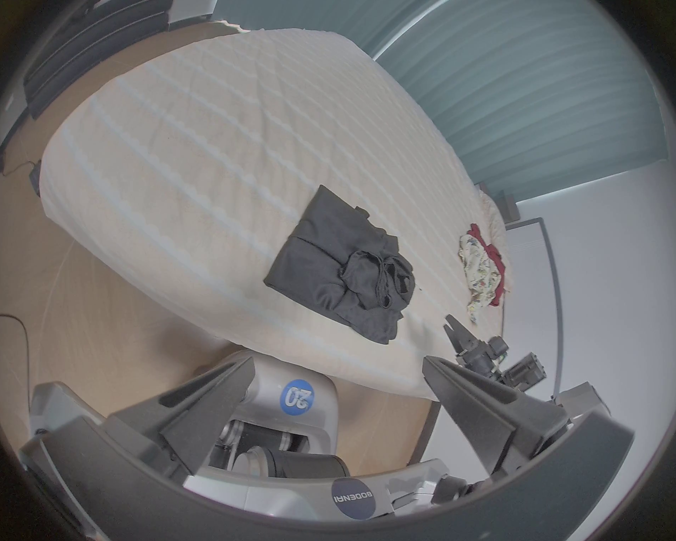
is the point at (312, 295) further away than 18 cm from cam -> yes
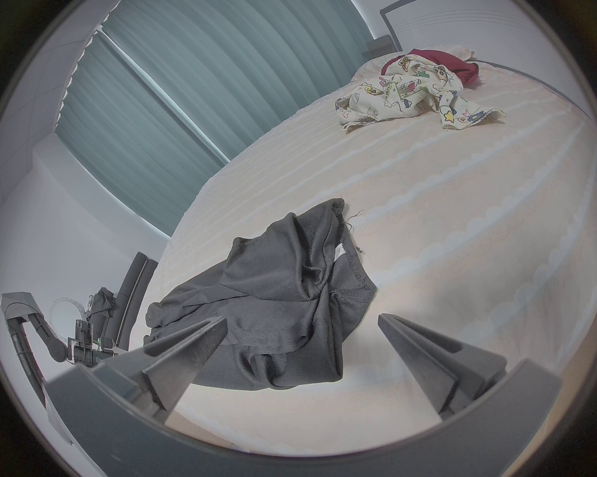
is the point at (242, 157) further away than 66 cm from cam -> yes
